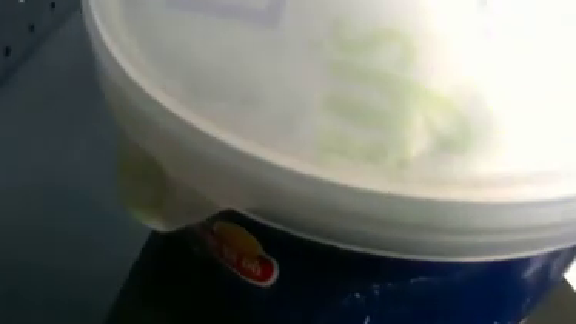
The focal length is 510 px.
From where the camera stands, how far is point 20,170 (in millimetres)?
266

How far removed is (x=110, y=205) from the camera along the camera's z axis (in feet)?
0.849

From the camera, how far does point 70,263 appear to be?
23.9 centimetres

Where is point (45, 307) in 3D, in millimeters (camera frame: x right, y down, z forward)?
(-109, 65, 226)

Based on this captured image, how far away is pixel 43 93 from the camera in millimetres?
302

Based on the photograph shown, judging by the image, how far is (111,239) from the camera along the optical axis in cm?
24.8

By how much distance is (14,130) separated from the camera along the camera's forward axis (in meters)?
0.282

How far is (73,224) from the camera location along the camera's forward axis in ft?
0.821

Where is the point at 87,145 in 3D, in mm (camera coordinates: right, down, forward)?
(-112, -9, 281)

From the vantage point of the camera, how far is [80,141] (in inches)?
11.09

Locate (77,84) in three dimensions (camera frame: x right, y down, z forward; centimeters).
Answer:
(-12.9, -4.8, 30.9)

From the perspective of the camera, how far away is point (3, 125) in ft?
0.932
